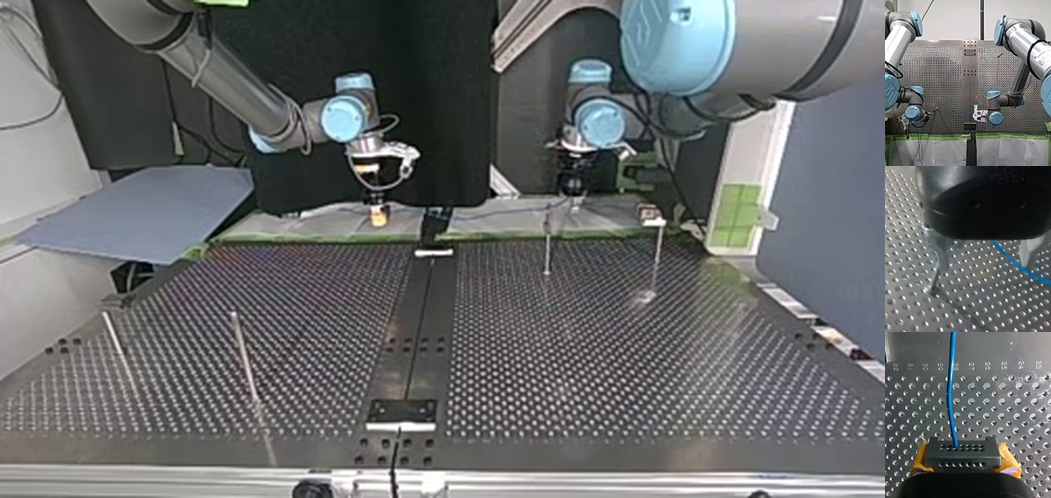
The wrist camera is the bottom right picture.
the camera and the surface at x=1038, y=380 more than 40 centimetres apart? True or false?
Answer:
False
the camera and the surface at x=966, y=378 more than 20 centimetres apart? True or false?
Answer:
True
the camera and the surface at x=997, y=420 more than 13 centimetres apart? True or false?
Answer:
True
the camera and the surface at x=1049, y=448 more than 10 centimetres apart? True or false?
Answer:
True
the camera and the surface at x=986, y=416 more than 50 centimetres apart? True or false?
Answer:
False
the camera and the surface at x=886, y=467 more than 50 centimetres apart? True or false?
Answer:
False
